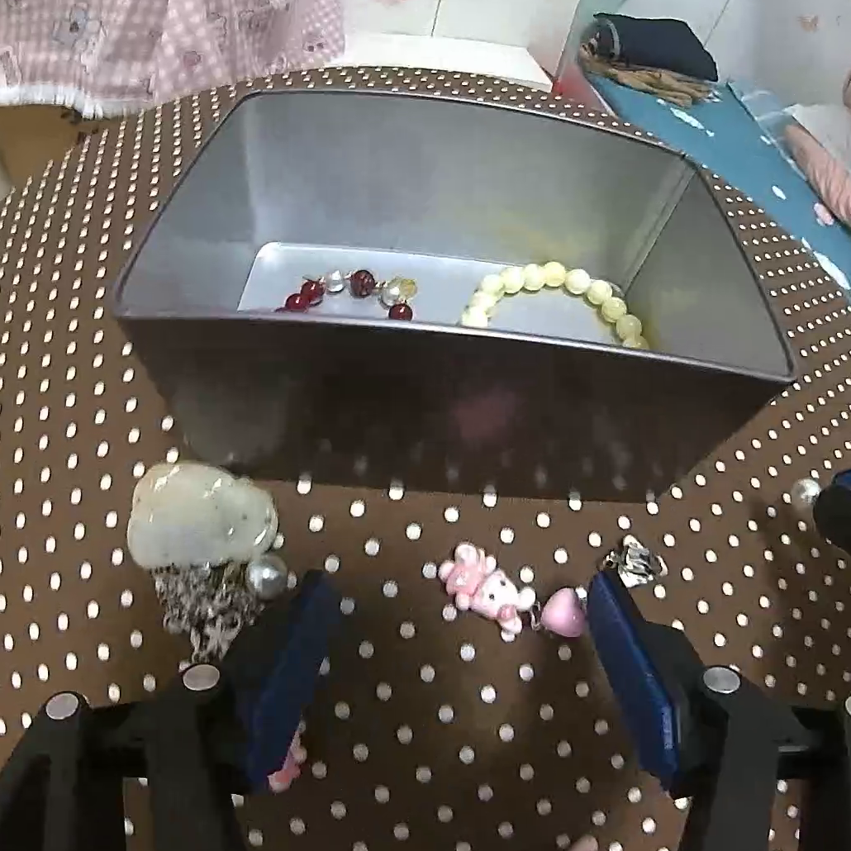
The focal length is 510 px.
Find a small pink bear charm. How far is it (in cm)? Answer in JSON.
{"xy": [472, 577], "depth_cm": 13.4}
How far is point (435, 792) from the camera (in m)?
0.107
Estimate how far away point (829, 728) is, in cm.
5.7
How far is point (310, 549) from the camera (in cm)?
13.1
